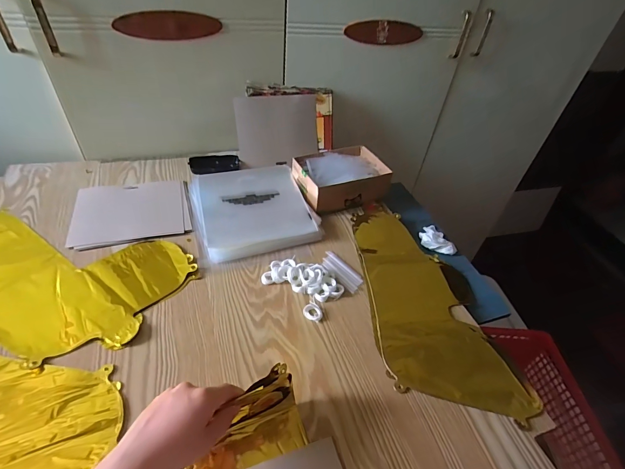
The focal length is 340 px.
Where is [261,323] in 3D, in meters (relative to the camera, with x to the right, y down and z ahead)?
(-0.078, 0.136, 0.516)

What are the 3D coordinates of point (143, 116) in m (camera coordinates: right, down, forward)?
(-0.385, -0.269, 0.773)

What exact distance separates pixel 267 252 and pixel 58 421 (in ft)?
1.198

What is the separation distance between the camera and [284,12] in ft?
2.365

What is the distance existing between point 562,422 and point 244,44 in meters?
1.168

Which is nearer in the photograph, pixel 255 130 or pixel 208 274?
pixel 208 274

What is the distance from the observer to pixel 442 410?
1.473 feet

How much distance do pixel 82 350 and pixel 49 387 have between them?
53mm

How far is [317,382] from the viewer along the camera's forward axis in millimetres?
460

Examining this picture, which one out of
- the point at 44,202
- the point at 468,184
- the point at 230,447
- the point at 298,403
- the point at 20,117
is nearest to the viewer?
the point at 230,447

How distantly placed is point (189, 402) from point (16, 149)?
3.625 feet

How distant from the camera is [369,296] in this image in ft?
1.881

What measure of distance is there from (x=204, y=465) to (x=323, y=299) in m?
0.270

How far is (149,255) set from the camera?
0.592m

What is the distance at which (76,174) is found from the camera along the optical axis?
0.747 metres

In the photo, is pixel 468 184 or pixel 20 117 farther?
pixel 468 184

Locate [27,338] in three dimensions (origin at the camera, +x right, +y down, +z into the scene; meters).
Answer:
(-0.392, 0.143, 0.465)

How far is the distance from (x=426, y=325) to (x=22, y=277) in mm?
644

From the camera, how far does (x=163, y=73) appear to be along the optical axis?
73.8 cm

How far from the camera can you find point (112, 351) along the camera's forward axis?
46.5 centimetres

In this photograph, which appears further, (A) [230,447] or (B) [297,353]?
(B) [297,353]

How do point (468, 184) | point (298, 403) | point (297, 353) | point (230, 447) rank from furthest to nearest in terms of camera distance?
point (468, 184), point (297, 353), point (298, 403), point (230, 447)

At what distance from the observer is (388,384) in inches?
18.36
